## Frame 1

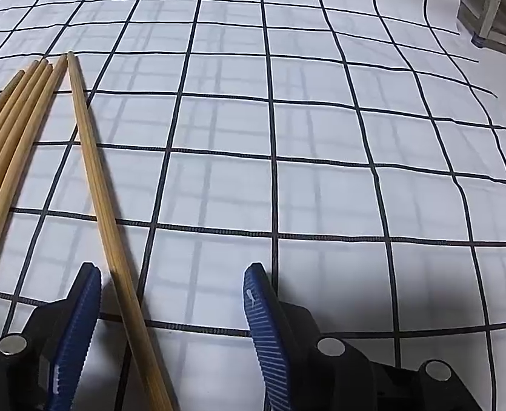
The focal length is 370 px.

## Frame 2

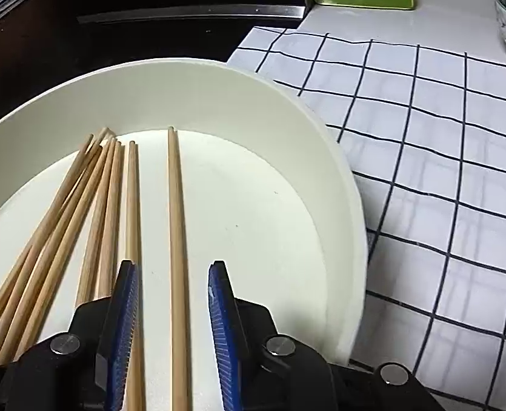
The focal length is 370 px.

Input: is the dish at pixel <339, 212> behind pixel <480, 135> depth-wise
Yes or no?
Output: No
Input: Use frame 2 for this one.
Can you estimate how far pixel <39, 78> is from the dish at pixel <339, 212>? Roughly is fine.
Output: 28 cm
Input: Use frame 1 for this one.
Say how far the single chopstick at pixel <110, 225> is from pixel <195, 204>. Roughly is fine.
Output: 3 cm
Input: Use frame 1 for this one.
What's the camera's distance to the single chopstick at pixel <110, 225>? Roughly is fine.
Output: 13 cm
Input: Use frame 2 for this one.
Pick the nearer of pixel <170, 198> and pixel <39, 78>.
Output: Pixel <170, 198>
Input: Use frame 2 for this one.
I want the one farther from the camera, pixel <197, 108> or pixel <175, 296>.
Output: Pixel <197, 108>
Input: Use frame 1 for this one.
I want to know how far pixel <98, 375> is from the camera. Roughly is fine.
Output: 10 cm
